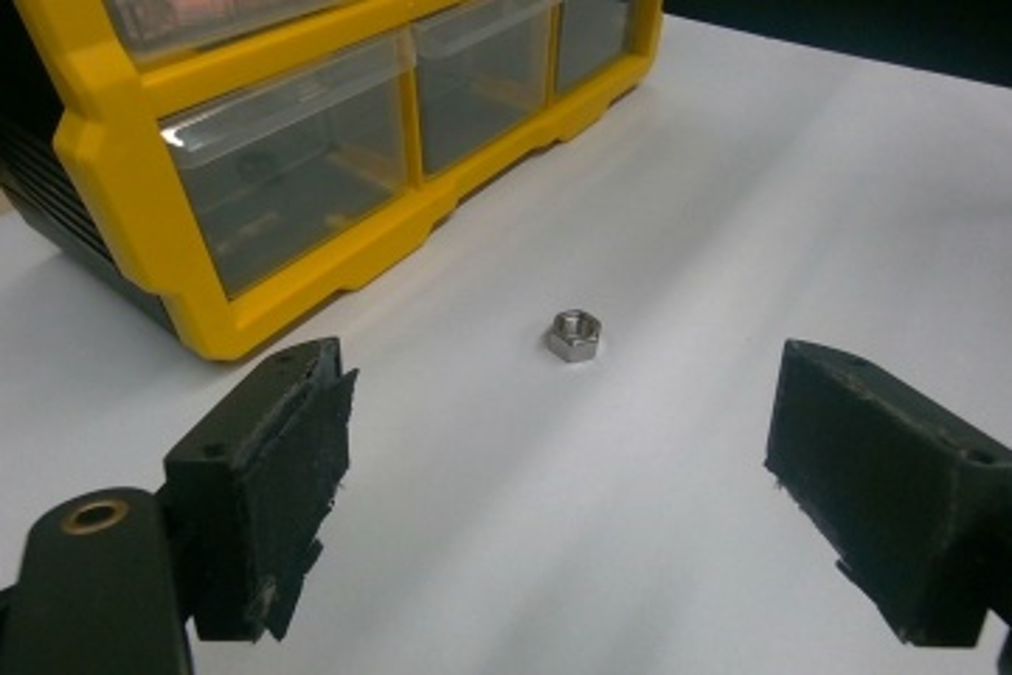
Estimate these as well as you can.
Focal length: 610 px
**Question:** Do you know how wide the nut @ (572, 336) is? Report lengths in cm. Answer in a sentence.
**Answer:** The span of the nut @ (572, 336) from edge to edge is 2.3 centimetres.

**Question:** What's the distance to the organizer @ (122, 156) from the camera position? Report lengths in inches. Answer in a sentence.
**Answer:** The organizer @ (122, 156) is at a depth of 7.1 inches.

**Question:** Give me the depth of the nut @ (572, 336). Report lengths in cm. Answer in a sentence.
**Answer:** Along the camera's viewing axis, the nut @ (572, 336) is 27.2 centimetres out.

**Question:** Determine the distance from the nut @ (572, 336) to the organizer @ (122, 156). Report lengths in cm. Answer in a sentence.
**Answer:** A straight line from the nut @ (572, 336) to the organizer @ (122, 156) would be 17.9 centimetres long.

